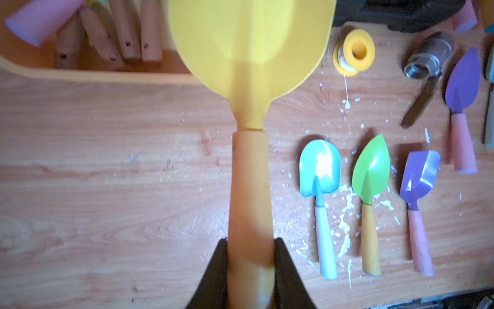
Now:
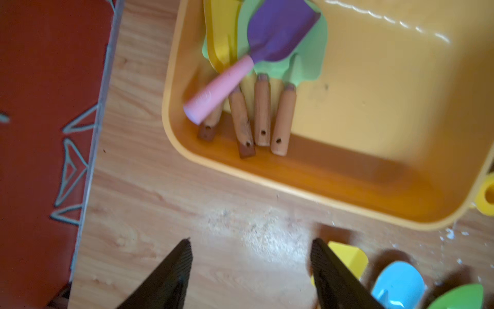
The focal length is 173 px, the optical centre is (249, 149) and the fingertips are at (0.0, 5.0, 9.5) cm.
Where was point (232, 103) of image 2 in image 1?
[84, 22]
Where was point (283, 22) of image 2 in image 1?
out of view
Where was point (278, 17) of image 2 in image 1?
out of view
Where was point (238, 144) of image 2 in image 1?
[103, 62]
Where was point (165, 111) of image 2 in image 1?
out of view
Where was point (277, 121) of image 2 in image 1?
[142, 30]
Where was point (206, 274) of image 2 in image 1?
[133, 237]
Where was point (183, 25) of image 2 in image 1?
out of view
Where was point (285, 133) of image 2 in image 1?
[152, 38]
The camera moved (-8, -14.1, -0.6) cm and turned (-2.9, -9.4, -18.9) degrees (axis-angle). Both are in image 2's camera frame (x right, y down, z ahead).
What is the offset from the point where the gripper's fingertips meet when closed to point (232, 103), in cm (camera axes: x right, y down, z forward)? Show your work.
Same point in image 1: (84, 22)
Lens distortion: small
Corrected for the turn = (84, 22) rotated by (2.9, 9.4, 18.9) degrees = (170, -16)
Parallax in y = -16 - 103 = -119 px
Pixels from centre = -16 - 149 = -165 px
Depth = (focal length * move down - pixels from centre * move ahead) / parallax = (173 * (-14.1) - (-165) * (-0.6)) / (-119) = (-2439.3 - 99) / (-119) = -2538.3 / (-119) = 21.3 cm
Right of the camera ≈ -2.1 cm
Down from the camera ≈ -5.3 cm
Offset = (right, down, depth) - fingertips = (-2.1, -5.3, 21.3) - (0.0, 5.0, 9.5) = (-2.1, -10.3, 11.8) cm
Between the fingers? no
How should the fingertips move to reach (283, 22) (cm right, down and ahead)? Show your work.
Same point in image 1: out of view, so can't triangulate
Depth by eye ≈ 21.8 cm
Right of the camera ≈ 4.2 cm
Down from the camera ≈ -15.0 cm
Offset = (right, down, depth) - fingertips = (4.2, -15.0, 21.8) - (0.0, 5.0, 9.5) = (4.2, -20.0, 12.3) cm
Between the fingers? no
